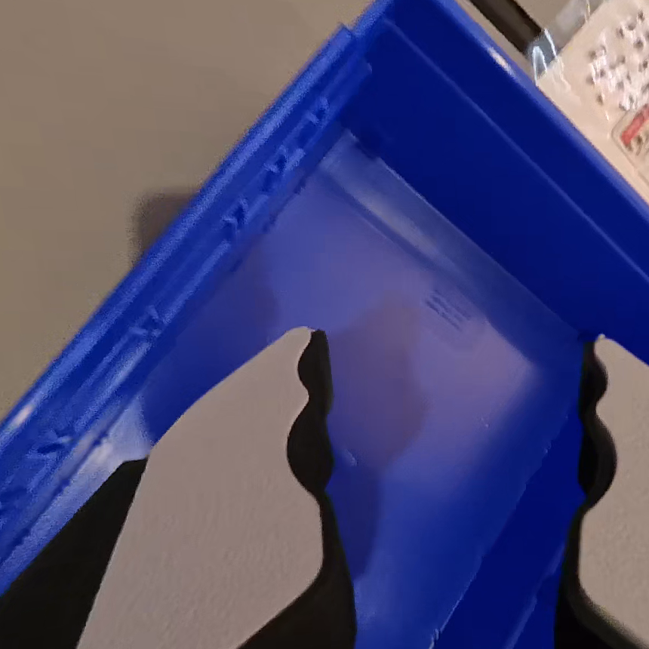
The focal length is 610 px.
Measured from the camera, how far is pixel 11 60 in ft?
0.939

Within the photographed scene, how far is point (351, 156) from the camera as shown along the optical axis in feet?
0.998

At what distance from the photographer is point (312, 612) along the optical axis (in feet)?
0.222

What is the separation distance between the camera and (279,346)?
0.397ft

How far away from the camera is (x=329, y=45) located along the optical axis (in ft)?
0.658

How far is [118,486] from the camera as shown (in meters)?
0.090

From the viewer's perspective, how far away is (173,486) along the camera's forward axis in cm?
8.9

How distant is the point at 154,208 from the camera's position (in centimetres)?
29.0
